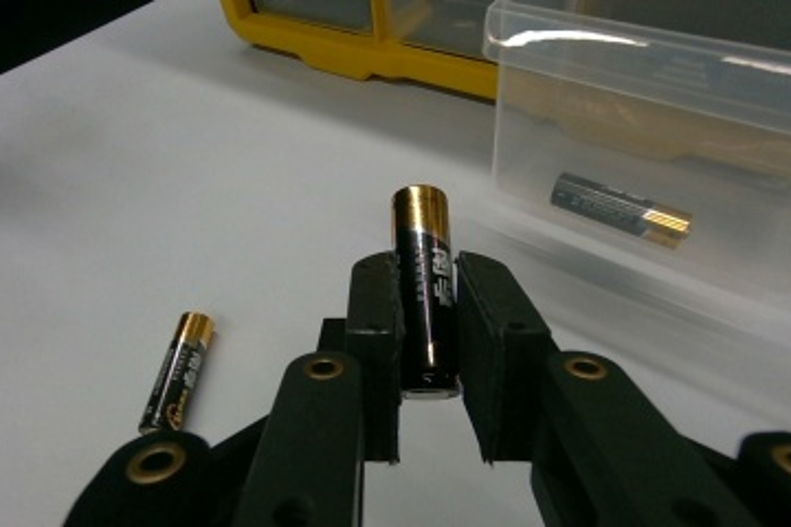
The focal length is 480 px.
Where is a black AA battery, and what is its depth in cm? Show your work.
Location: (165, 409)
Endpoints: (160, 369), (195, 383)
Span in the image = √((195 - 160)² + (383 - 369)²) = 38 px
Actual span ≈ 1.4 cm
Depth = focal length × actual span / span in the image = 480 × 1.4 / 38 = 17.7 cm
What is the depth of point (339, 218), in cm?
23.8
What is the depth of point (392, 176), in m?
0.253
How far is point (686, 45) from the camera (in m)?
0.118
